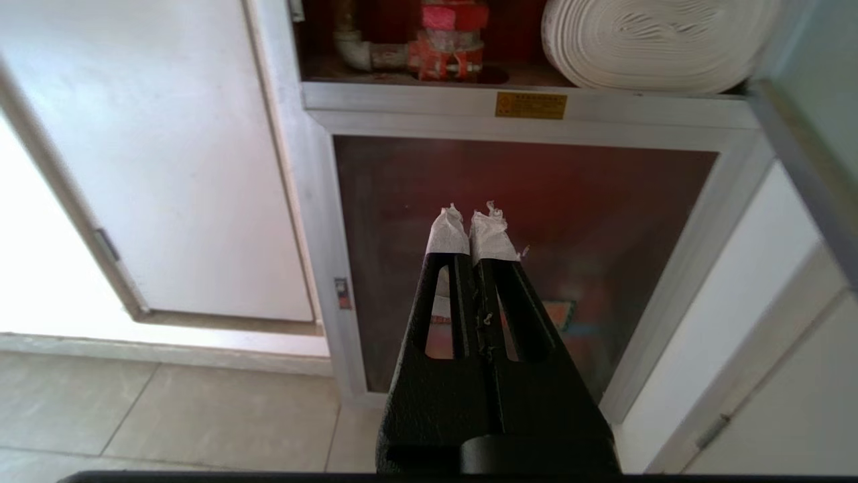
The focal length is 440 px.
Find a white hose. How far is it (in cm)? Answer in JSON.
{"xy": [671, 45], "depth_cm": 55.8}
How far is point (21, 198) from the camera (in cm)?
102.0
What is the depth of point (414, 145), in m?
0.64
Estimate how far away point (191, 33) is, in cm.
77.9
